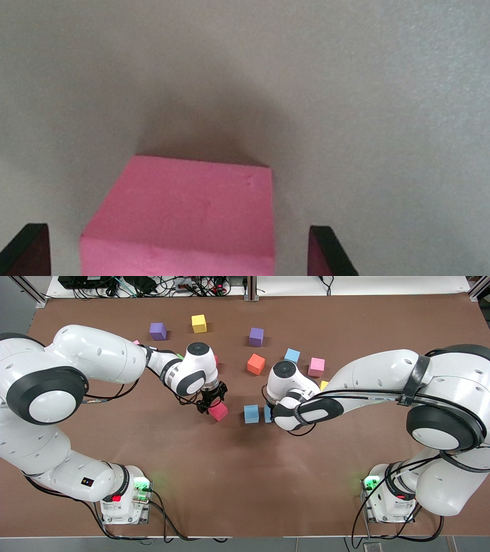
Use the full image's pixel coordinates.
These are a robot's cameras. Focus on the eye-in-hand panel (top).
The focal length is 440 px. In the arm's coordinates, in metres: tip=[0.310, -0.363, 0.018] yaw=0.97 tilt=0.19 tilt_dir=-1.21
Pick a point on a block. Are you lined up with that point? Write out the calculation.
Block: pixel (181, 261)
Spot straight below the gripper: (178, 250)
Error right in the picture: about 0.006 m
Error up in the picture: about 0.018 m (as if seen from straight overhead; perspective puts the point's pixel below the landing spot)
Picture right, in the arm's axes = (cos(yaw), sin(yaw)) = (cos(0.97), sin(0.97)) = (0.565, 0.825)
Picture up, in the arm's axes = (-sin(yaw), cos(yaw)) = (-0.825, 0.565)
Move = error right * picture right + error up * picture up = 0.006 * (0.565, 0.825) + 0.018 * (-0.825, 0.565) = (-0.011, 0.015) m
New position = tip + move = (0.310, -0.363) + (-0.011, 0.015) = (0.299, -0.348) m
Distance to move = sqrt((-0.011)^2 + 0.015^2) = 0.019 m
Lined up (within 0.02 m)? 0.019 < 0.02, so yes
